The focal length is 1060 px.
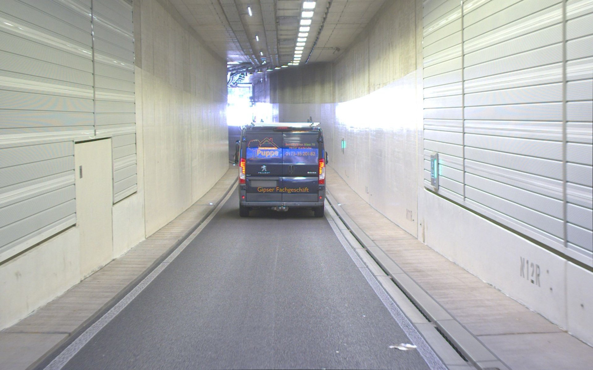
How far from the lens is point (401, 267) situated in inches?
592

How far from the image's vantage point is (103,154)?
45.8 ft

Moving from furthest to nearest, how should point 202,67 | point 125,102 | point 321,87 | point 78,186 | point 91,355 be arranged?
point 321,87 > point 202,67 > point 125,102 > point 78,186 > point 91,355

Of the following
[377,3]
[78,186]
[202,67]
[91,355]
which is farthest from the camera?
[202,67]

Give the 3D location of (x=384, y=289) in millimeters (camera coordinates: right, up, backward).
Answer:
(1101, -1312, -12963)

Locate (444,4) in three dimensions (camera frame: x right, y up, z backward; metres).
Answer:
(2.29, 2.68, -16.16)

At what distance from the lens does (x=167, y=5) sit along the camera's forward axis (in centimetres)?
2146

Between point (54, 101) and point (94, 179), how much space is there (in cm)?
238

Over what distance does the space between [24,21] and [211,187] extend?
22676 millimetres

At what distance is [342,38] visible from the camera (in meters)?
32.6

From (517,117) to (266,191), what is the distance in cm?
1317

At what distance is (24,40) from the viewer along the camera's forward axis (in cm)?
976

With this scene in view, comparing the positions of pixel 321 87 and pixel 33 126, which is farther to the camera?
pixel 321 87

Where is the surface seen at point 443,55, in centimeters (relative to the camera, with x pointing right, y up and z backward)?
(230, 194, -1639)

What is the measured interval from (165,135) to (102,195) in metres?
7.21

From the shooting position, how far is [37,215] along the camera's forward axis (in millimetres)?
10218

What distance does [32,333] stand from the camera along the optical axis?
9.23 metres

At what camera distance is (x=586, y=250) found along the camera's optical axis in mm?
8628

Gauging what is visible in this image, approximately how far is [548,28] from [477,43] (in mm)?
3695

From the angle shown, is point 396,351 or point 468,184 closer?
point 396,351

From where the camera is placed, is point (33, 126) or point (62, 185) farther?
point (62, 185)

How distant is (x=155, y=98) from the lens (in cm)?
1950

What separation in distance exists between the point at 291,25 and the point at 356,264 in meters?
12.2
